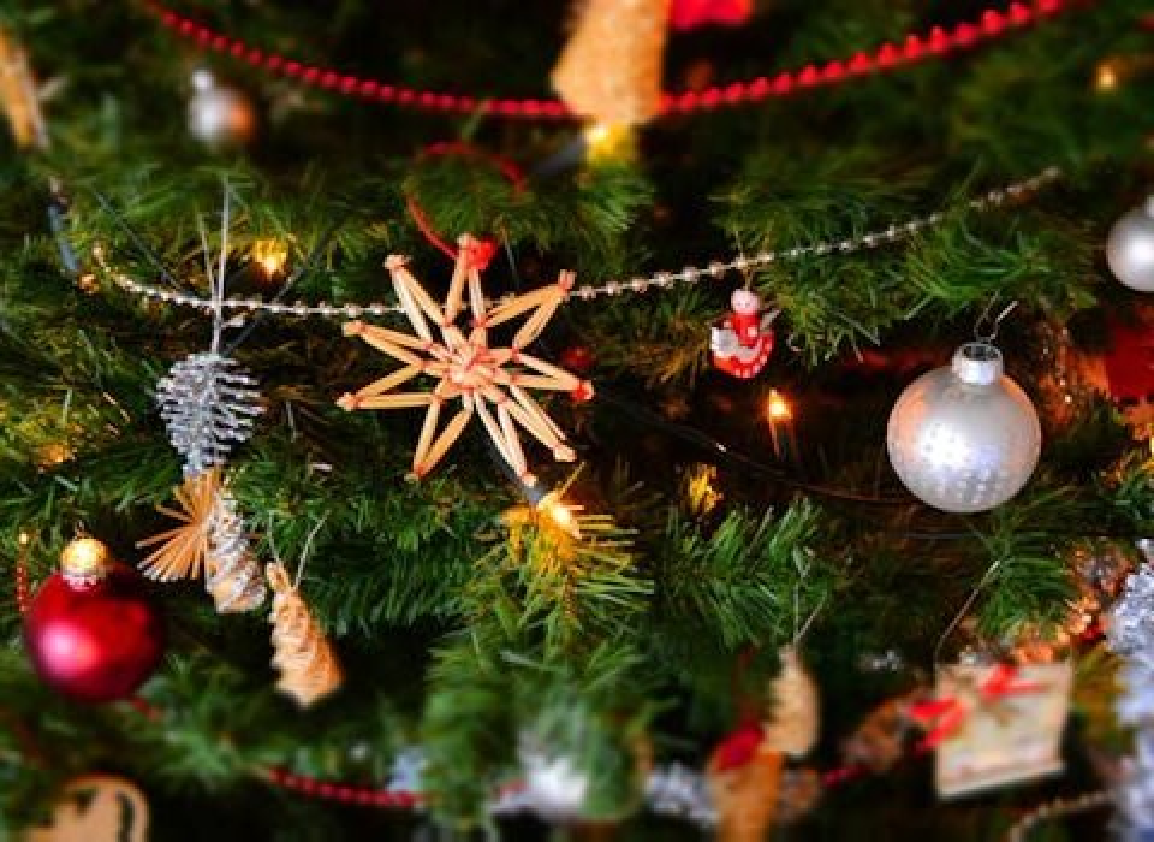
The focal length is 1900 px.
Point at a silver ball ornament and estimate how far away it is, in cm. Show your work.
Location: (965, 434)
Endpoints: (946, 511), (986, 342)
Size in pixels = √((986 − 946)² + (511 − 342)²) = 174 px
Actual size ≈ 6.7 cm
Distance = focal length × actual size / size in pixels = 1900 × 6.7 / 174 = 73.2 cm
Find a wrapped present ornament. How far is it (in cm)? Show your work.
Location: (996, 725)
Endpoints: (936, 751), (1071, 689)
Size in pixels = √((1071 − 936)² + (751 − 689)²) = 149 px
Actual size ≈ 6.0 cm
Distance = focal length × actual size / size in pixels = 1900 × 6.0 / 149 = 76.5 cm
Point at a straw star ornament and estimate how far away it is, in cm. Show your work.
Location: (470, 362)
Endpoints: (385, 268), (573, 458)
Size in pixels = √((573 − 385)² + (458 − 268)²) = 267 px
Actual size ≈ 10.6 cm
Distance = focal length × actual size / size in pixels = 1900 × 10.6 / 267 = 75.4 cm
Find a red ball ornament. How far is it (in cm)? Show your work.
Location: (92, 626)
Endpoints: (80, 540), (104, 701)
Size in pixels = √((104 − 80)² + (701 − 540)²) = 163 px
Actual size ≈ 6.4 cm
Distance = focal length × actual size / size in pixels = 1900 × 6.4 / 163 = 74.6 cm
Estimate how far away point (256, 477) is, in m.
0.780
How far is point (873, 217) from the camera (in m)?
0.744
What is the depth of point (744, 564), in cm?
79.9
